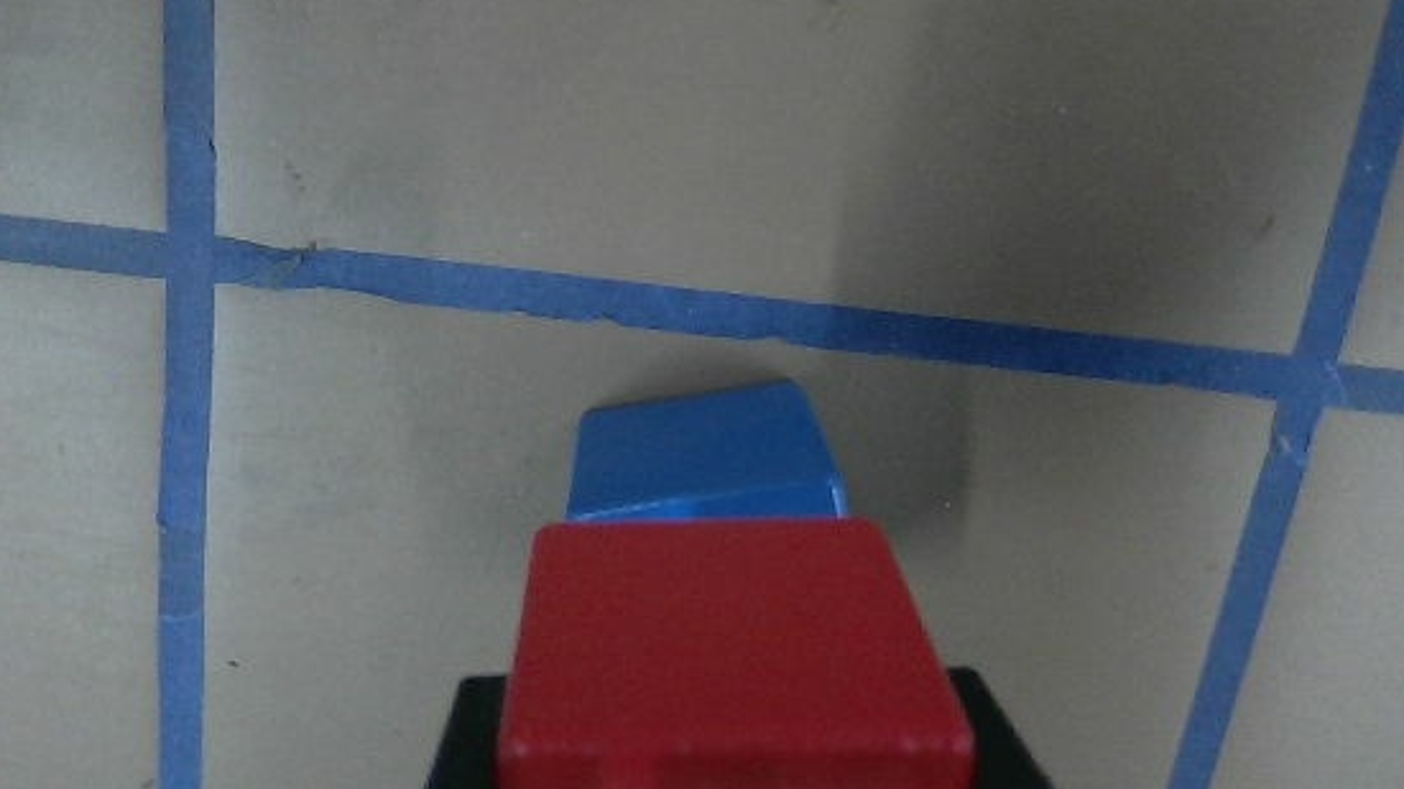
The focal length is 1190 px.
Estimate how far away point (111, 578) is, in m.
0.265
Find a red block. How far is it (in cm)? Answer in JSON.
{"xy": [739, 744], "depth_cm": 12.3}
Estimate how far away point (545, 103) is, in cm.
23.5
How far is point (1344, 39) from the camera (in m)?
0.230
